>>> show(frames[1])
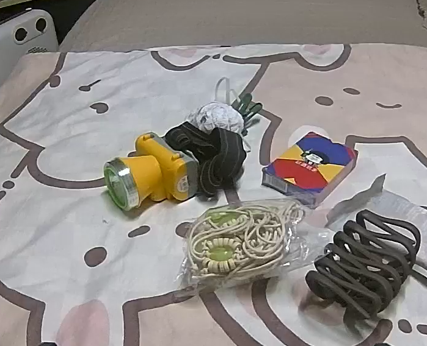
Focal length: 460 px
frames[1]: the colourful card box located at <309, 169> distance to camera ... 0.43 meters
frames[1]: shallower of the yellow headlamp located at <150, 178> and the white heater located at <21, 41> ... the yellow headlamp
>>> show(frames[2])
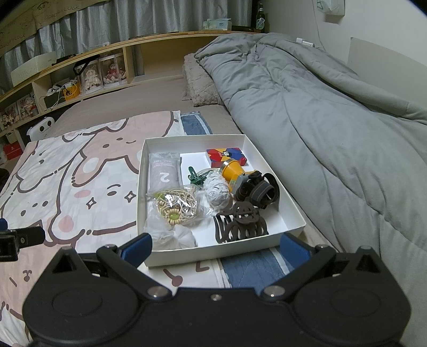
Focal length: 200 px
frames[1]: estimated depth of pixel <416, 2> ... 0.94 meters
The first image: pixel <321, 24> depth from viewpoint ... 0.82 meters
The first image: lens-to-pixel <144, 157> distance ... 0.43 meters
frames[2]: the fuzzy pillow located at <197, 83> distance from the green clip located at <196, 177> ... 0.61 meters
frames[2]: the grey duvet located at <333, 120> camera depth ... 0.37 meters
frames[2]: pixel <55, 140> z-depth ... 0.57 meters
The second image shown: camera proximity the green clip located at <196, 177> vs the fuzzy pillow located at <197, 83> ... the green clip
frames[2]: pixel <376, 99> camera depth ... 0.44 meters
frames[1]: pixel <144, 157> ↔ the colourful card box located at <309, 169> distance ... 0.16 meters
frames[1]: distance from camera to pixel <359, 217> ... 0.34 meters
